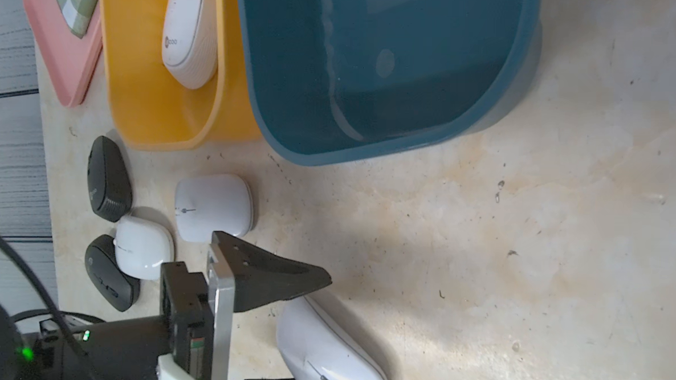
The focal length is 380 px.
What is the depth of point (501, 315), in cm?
22.0
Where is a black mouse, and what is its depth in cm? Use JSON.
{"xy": [119, 287], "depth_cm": 44.4}
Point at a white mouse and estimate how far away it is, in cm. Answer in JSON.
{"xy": [340, 378], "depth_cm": 27.5}
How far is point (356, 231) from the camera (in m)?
0.272
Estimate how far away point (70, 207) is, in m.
0.548
